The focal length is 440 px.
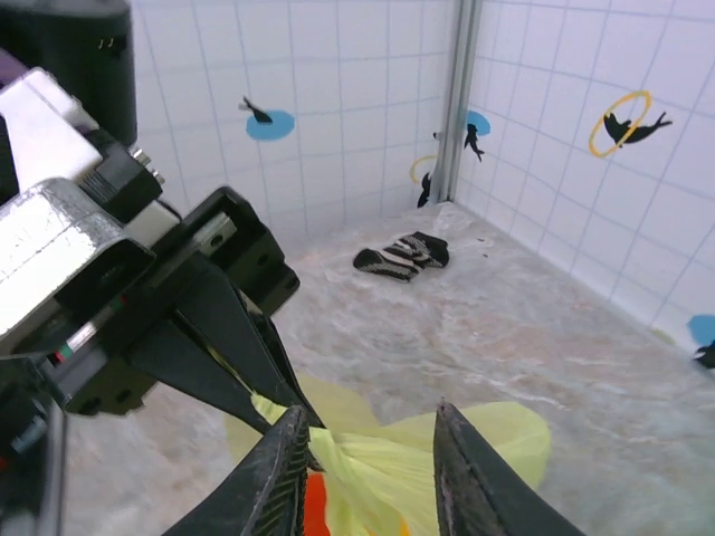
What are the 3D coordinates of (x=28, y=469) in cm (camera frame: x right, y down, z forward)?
(-32.8, 19.8, 42.5)

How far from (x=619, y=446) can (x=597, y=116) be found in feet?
1.470

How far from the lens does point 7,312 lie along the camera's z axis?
3.81 inches

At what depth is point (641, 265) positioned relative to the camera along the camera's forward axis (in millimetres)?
625

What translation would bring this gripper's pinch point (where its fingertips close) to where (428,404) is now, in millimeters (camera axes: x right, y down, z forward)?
(74, 121, 405)

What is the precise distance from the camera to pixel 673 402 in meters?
0.505

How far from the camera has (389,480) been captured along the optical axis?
150mm

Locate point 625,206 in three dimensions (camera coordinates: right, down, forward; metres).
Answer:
(0.380, -0.090, 0.626)

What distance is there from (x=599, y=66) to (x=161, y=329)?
0.678 meters

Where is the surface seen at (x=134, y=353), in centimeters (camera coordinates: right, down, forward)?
(-8.1, 3.0, 15.5)

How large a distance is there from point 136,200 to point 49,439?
0.470m

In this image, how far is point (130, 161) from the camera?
114 mm

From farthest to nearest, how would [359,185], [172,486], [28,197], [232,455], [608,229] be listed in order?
[359,185], [608,229], [232,455], [172,486], [28,197]

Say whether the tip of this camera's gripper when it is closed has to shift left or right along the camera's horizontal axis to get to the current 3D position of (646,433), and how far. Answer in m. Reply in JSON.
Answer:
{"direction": "right", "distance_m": 0.307}

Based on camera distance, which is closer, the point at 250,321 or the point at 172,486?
the point at 250,321

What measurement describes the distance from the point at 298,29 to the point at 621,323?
0.652 metres

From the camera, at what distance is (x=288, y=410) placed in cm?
8.8

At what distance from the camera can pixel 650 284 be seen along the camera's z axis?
620mm

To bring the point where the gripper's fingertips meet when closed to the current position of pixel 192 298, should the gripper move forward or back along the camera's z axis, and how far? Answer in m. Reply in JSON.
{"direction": "forward", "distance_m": 0.066}

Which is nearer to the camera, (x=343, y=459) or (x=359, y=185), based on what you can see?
(x=343, y=459)

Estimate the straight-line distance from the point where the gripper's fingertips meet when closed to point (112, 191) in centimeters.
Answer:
8.6

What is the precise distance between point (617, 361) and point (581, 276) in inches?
7.85

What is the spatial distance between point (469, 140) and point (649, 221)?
0.390m

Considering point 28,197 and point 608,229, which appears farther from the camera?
point 608,229

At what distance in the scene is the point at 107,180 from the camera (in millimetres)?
110

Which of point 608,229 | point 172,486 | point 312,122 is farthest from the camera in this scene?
point 312,122

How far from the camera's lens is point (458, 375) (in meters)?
0.535
